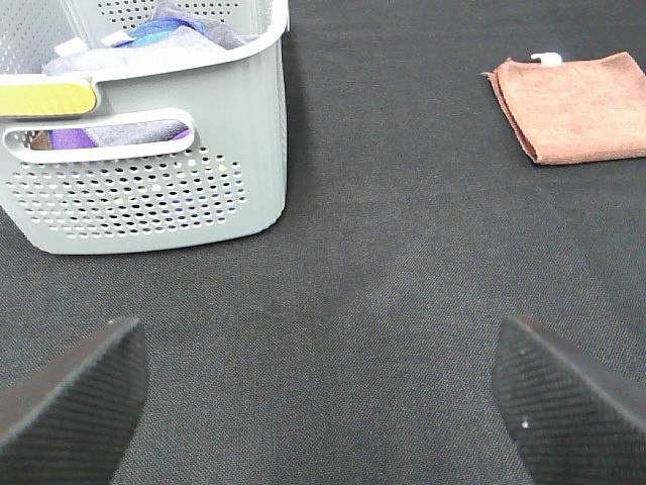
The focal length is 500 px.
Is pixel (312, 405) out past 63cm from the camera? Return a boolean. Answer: false
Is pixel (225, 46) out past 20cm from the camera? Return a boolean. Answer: true
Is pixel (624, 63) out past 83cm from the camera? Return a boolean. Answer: false
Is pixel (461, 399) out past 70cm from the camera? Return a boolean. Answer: false
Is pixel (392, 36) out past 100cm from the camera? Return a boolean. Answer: false
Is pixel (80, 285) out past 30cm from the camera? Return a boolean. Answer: true
